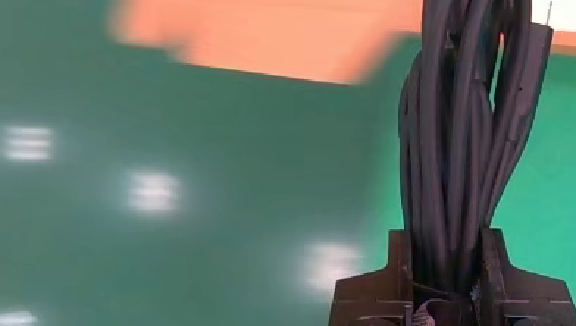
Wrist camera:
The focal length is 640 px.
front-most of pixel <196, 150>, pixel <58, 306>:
Pixel <196, 150>.
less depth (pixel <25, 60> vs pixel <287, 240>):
Pixel <287, 240>.
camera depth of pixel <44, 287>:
23 inches.
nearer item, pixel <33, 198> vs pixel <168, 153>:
Pixel <168, 153>.
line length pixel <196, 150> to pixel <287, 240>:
4 inches.
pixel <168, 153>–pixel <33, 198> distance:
6 inches.
